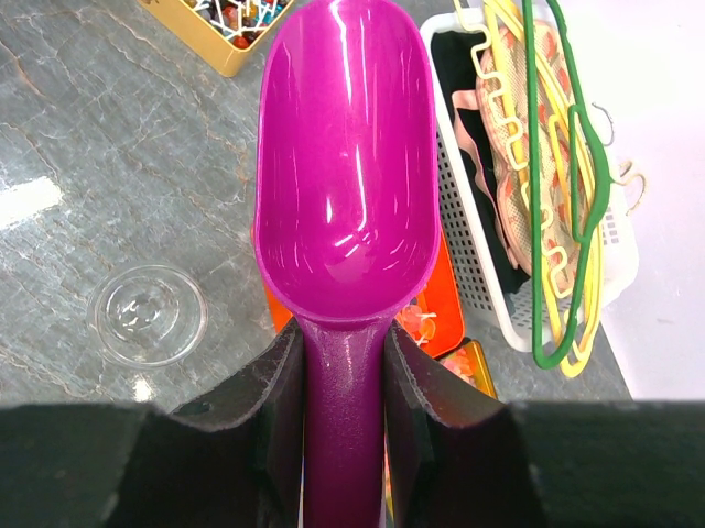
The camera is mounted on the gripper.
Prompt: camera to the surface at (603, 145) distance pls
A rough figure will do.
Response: approx. 49 cm

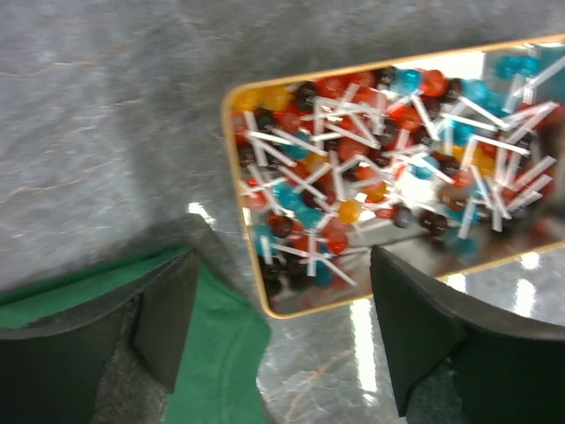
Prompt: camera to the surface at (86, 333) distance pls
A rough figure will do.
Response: approx. 7 cm

